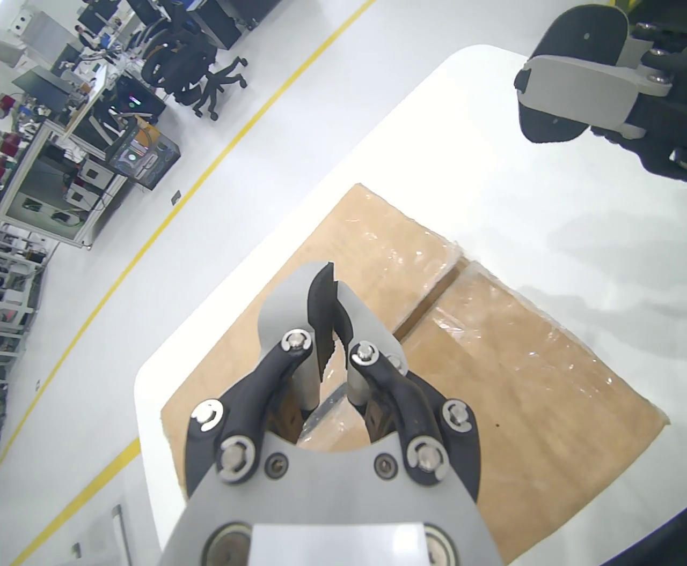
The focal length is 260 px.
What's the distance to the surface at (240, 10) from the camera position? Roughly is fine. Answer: 96 inches
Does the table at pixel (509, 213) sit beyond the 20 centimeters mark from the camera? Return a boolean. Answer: True
